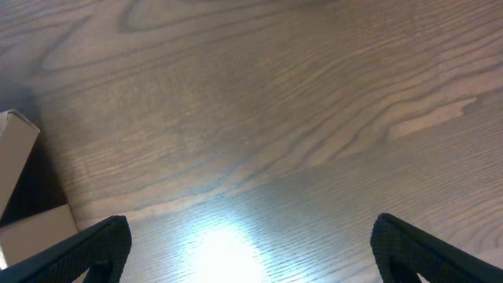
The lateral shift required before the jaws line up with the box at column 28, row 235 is 24.8cm left.
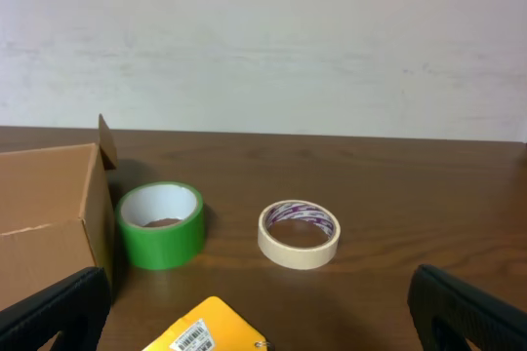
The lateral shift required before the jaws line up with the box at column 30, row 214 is 25.1cm left.
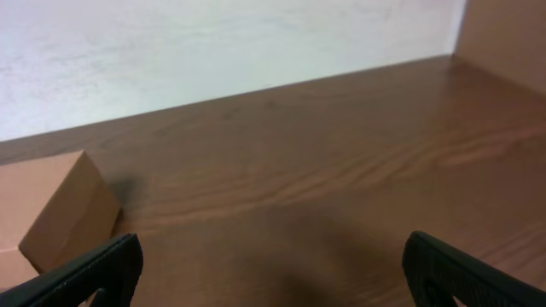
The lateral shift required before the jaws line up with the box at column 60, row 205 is 20.8cm left.
